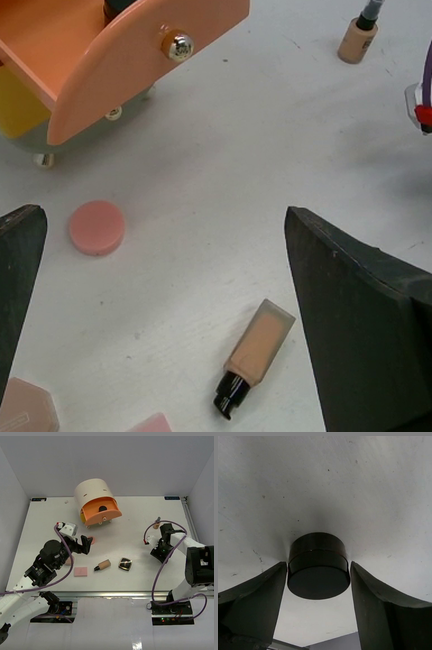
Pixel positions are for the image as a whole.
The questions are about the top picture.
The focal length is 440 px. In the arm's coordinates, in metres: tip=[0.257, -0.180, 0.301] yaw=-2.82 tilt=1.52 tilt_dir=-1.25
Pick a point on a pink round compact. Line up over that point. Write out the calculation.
Pink round compact: pixel (97, 228)
Going straight down, the gripper lands at: (147, 382)
Offset right in the picture ≈ -0.058 m
Offset up in the picture ≈ 0.136 m
Picture right, in the arm's axes = (cos(yaw), sin(yaw)) = (cos(-2.82), sin(-2.82)) = (-0.949, -0.316)
Picture up, in the arm's axes = (-sin(yaw), cos(yaw)) = (0.316, -0.949)
Move = offset right · picture right + offset up · picture up = -0.058 · (-0.949, -0.316) + 0.136 · (0.316, -0.949) = (0.098, -0.111) m
Goal = tip + move = (0.257, -0.180) + (0.098, -0.111) = (0.355, -0.291) m
Length of the move = √(0.098² + (-0.111)²) = 0.148 m
Lined up before the move (within 0.02 m)? 0.148 ≥ 0.02, so no
